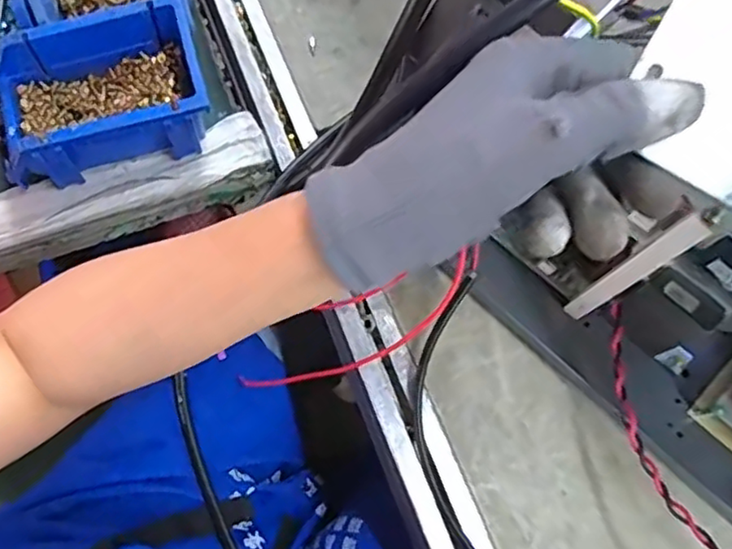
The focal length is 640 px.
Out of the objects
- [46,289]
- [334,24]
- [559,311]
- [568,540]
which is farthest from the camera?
[334,24]

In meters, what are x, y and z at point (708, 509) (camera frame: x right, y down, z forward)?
(0.220, 0.154, 0.479)

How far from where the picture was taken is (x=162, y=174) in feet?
1.580

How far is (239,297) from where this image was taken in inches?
11.15

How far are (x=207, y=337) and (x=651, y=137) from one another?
0.661 feet

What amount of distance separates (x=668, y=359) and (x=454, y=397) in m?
0.148

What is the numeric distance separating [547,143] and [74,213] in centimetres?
36.8

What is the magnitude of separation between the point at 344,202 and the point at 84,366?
0.515ft

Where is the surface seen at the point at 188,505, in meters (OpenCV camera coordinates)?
(-0.149, 0.193, 0.523)

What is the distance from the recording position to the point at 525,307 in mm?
520

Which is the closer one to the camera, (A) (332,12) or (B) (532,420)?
(B) (532,420)

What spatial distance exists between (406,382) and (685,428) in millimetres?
184

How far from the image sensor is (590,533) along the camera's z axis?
45.2cm

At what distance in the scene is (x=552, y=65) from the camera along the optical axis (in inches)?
10.08

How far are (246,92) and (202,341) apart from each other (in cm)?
29.2

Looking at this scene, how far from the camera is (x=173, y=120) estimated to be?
0.429 metres

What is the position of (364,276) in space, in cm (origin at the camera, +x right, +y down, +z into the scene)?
(-0.2, 0.1, 27.1)

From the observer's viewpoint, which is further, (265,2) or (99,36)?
(265,2)

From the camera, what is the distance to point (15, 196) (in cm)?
46.5

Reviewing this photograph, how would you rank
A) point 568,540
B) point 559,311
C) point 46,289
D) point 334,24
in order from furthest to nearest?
point 334,24, point 559,311, point 568,540, point 46,289

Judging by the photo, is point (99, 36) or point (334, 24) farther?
point (334, 24)

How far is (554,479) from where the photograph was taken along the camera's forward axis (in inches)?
18.20

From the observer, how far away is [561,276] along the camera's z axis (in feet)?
1.620
